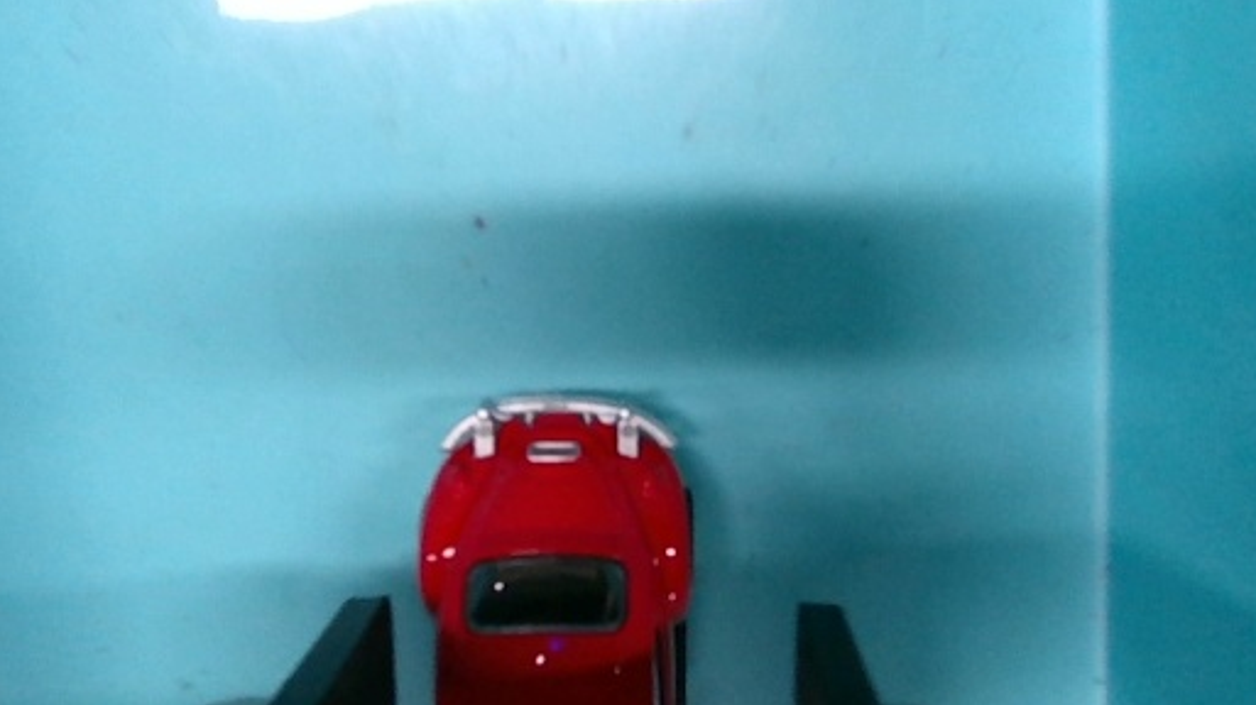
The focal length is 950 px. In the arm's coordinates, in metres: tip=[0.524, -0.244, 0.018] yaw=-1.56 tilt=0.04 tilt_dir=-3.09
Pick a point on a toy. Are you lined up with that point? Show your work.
Toy: at (552, 652)
Going straight down, the gripper lands at: (599, 647)
Gap right in the image ≈ -0.005 m
Gap up in the image ≈ 0.013 m
Image right, in the arm's axes = (cos(yaw), sin(yaw)) = (cos(-1.56), sin(-1.56)) = (0.011, -1.000)
Image up, in the arm's axes = (-sin(yaw), cos(yaw)) = (1.000, 0.011)
Move = gap right × image right + gap up × image up = -0.005 × (0.011, -1.000) + 0.013 × (1.000, 0.011) = (0.013, 0.005) m
Goal = tip + move = (0.524, -0.244) + (0.013, 0.005) = (0.537, -0.239) m
Length of the move = √(0.013² + 0.005²) = 0.014 m
Lined up (within 0.02 m)? 0.014 < 0.02, so yes
